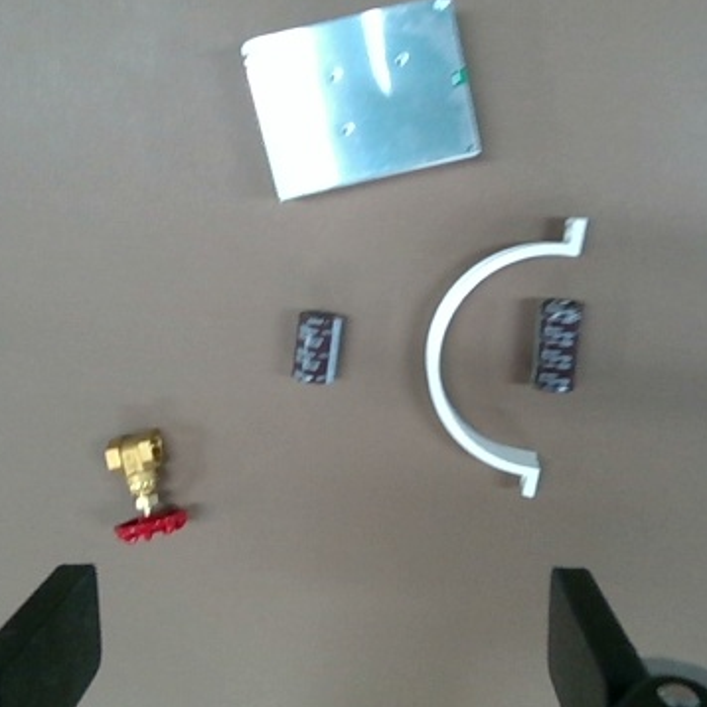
Taking the gripper as zero, is the brass fitting's sideways error toward the camera's right or left? left
Splitting the photo into two halves along a vertical line through the gripper, is the brass fitting missing from the left or right part? right
